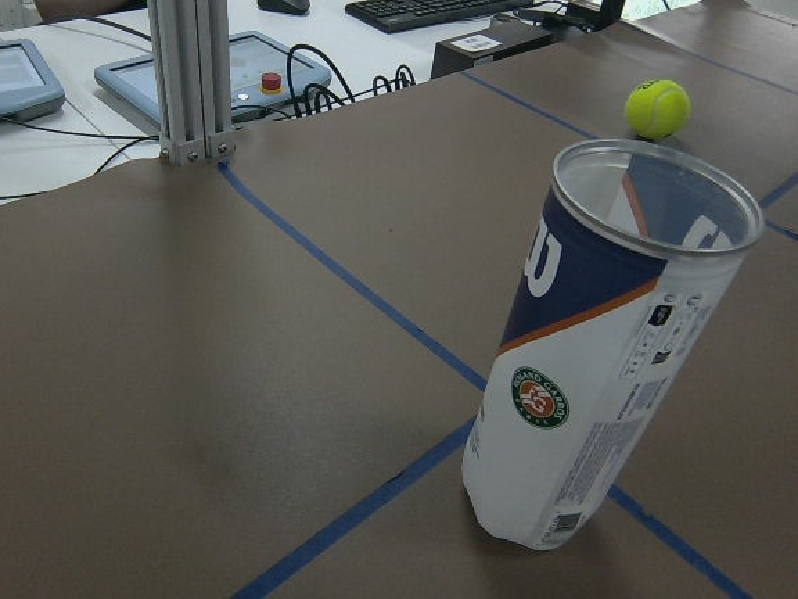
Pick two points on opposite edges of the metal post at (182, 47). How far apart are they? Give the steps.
Physical span ≈ 6.4 cm
Edge pixels: (154, 49), (227, 44)
Span in pixels = √((227 - 154)² + (49 - 44)²) = 73 px
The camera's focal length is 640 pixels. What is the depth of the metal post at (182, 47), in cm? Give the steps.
Depth = focal length × physical span / span in pixels = 640 × 6.4 / 73 = 56.1 cm
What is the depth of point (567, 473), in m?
0.294
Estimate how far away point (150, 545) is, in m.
0.334
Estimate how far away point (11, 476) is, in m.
0.356
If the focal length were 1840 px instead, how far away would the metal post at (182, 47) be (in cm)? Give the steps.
Depth = focal length × physical span / span in pixels = 1840 × 6.4 / 73 = 161.3 cm
